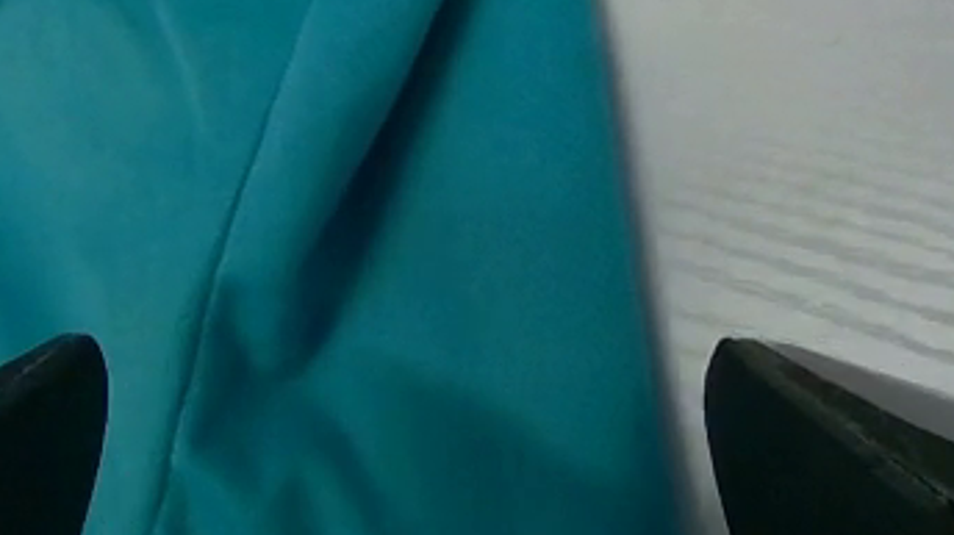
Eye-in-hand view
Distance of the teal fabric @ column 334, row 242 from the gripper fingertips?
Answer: 34 mm
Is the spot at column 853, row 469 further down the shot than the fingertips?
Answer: yes
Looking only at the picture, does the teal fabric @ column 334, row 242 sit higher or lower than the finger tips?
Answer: higher
